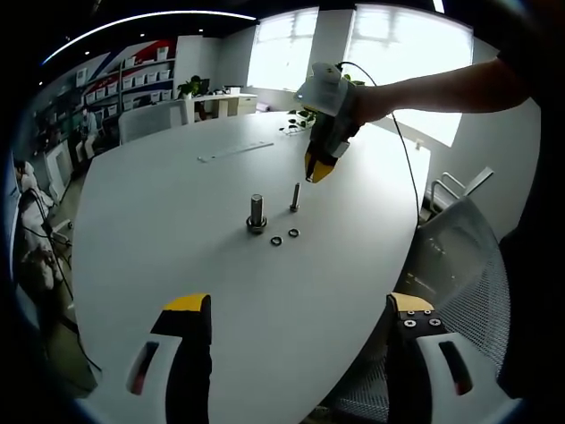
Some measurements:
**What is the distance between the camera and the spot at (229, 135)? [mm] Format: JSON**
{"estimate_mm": 770}

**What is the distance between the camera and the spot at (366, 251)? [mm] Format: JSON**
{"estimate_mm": 315}

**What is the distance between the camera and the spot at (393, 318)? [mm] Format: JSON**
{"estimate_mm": 76}

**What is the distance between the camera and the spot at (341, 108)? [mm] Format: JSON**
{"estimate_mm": 234}

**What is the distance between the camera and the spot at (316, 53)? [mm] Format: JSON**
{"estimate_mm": 2316}

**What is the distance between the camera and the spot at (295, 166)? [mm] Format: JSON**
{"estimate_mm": 563}

